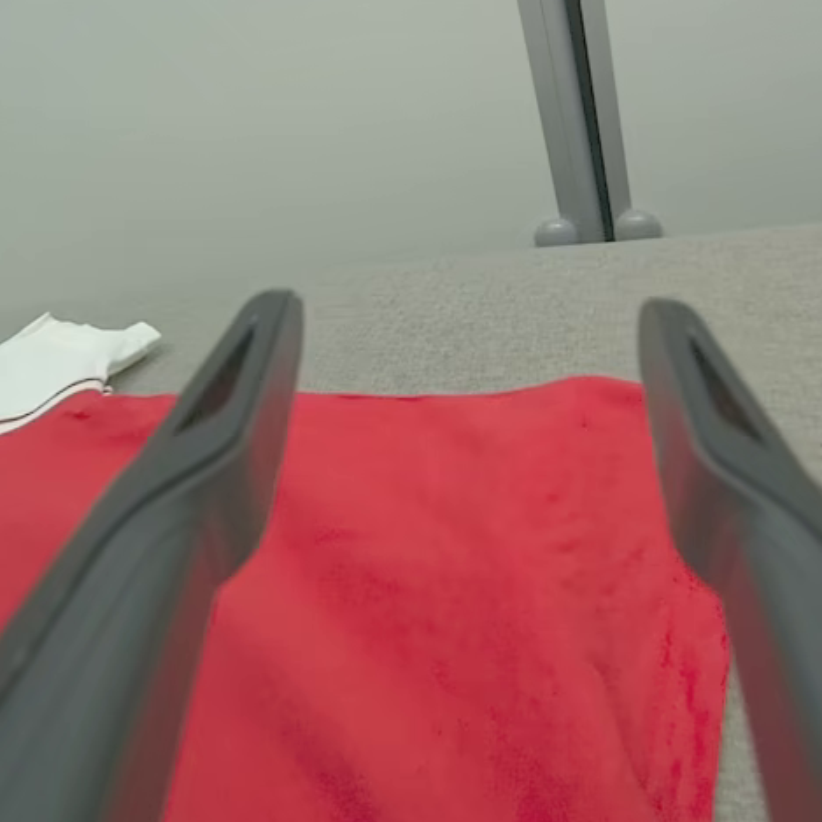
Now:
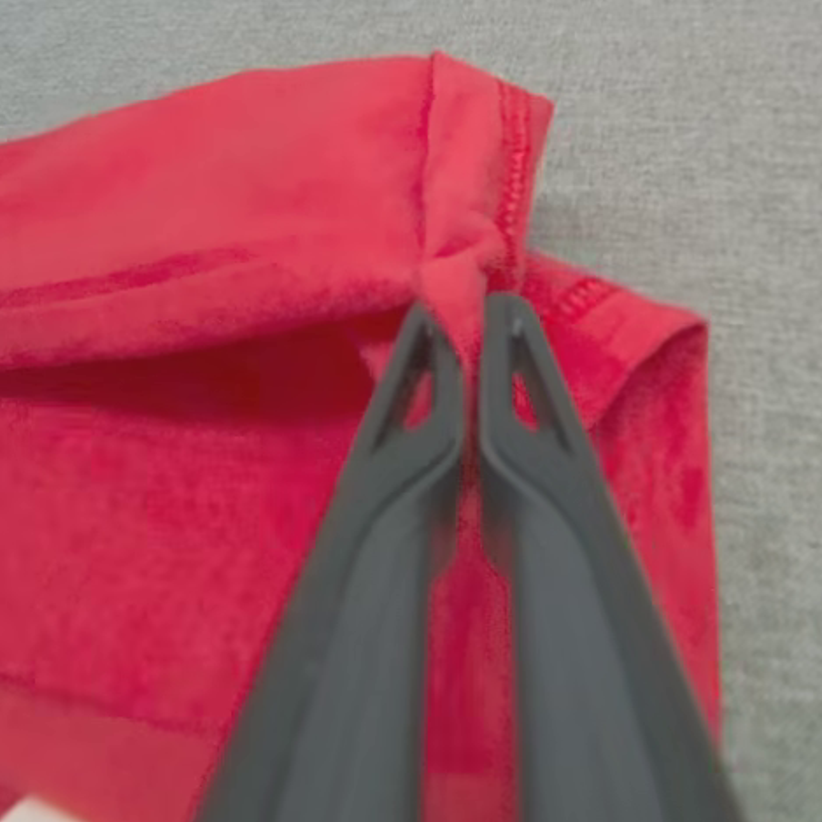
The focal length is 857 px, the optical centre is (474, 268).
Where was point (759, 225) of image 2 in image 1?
hidden
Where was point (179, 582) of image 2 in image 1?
[415, 789]
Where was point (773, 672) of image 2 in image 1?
out of view
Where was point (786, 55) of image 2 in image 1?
[768, 399]
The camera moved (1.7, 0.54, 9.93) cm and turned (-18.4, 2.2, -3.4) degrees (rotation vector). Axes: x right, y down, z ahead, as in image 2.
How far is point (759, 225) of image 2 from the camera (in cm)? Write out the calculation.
Match in image 1: hidden, so can't triangulate
Estimated depth ≈ 16.8 cm
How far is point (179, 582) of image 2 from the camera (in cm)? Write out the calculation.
Match in image 1: (415, 789)
Lens distortion: too large to triangulate
Estimated depth ≈ 12.8 cm
